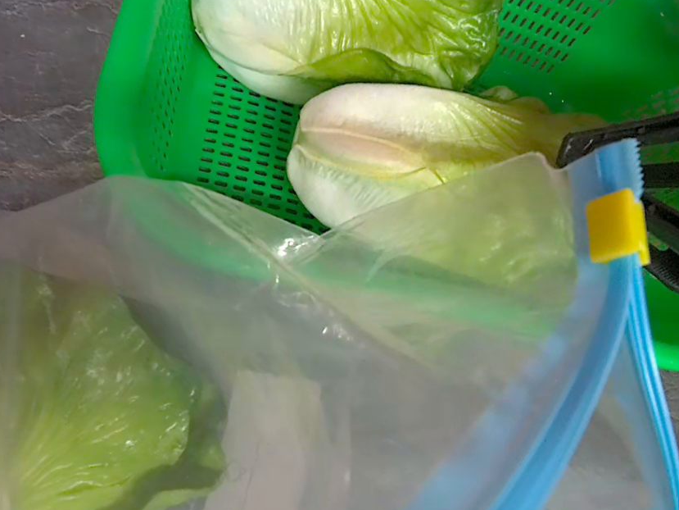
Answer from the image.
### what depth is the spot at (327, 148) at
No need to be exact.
31 centimetres.

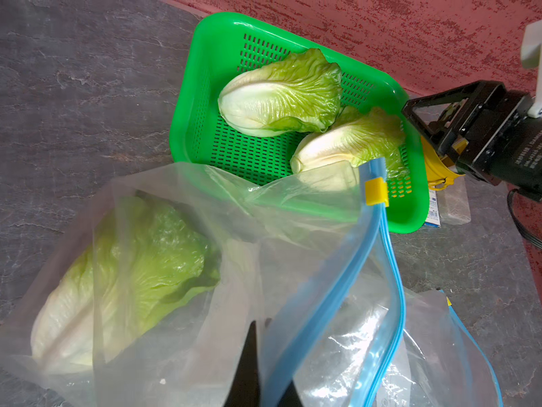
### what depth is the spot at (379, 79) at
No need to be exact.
40 centimetres.

